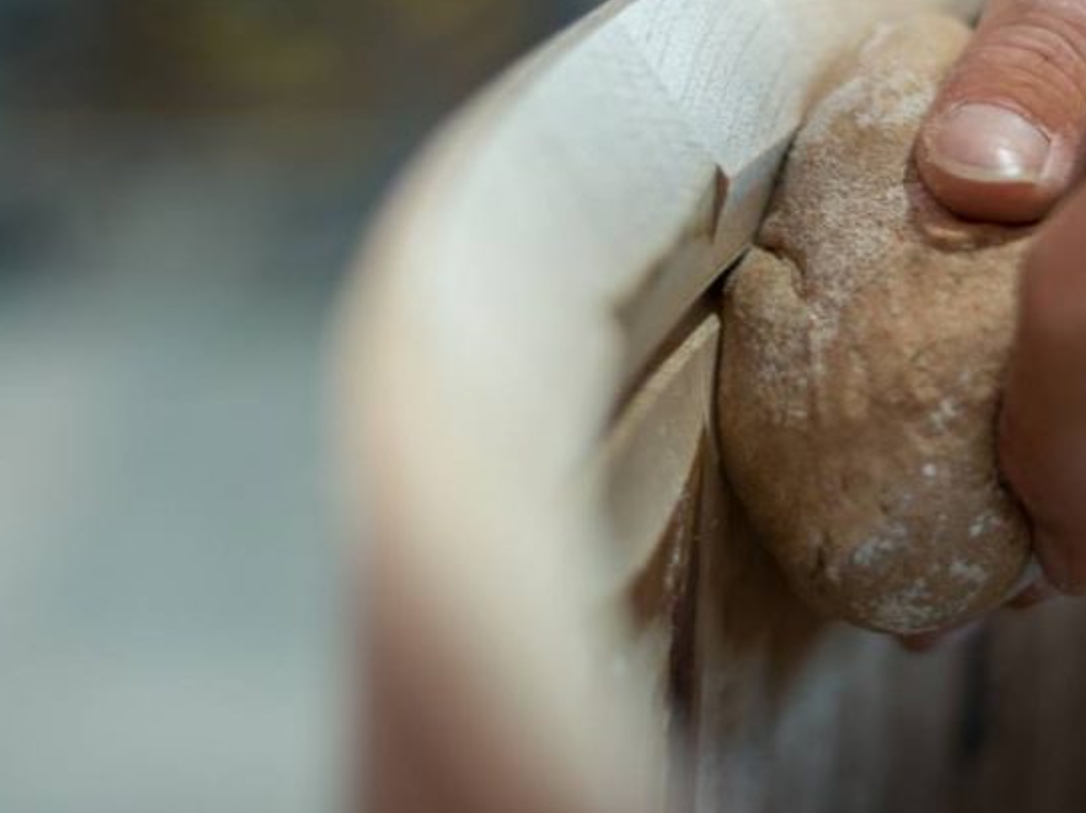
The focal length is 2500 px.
- true length of the lump of natural putty: 11.0 cm
